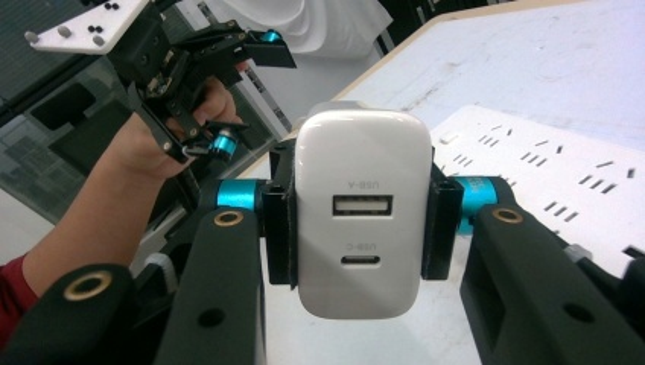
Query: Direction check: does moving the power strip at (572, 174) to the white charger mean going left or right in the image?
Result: Left.
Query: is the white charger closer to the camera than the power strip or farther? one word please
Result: Closer.
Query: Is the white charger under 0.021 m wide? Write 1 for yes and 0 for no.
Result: 0
